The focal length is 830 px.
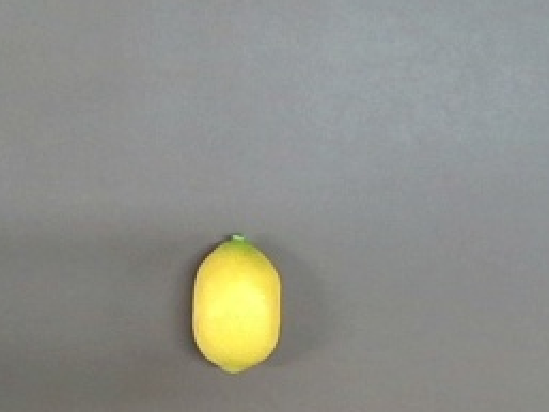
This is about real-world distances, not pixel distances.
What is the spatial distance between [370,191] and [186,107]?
13.9 centimetres

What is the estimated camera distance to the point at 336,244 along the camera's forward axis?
58.5 cm

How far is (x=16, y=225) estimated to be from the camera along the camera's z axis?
58.6cm

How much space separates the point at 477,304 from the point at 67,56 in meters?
0.334

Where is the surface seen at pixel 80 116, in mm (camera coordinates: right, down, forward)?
(-132, -60, 580)

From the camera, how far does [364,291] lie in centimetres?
58.8

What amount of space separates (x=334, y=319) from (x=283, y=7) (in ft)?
0.717

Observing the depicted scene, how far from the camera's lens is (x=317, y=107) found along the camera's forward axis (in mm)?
578

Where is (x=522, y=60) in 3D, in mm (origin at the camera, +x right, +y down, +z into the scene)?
(171, -99, 574)

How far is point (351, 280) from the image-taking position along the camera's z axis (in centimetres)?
58.7

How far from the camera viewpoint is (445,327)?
58.9 centimetres

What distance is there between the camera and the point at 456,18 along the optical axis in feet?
1.878

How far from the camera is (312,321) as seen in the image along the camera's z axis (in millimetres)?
590

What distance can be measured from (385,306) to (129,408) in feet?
0.658

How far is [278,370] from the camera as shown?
0.593 meters

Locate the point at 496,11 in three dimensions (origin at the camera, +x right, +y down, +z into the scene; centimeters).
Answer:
(15.2, -13.1, 57.2)
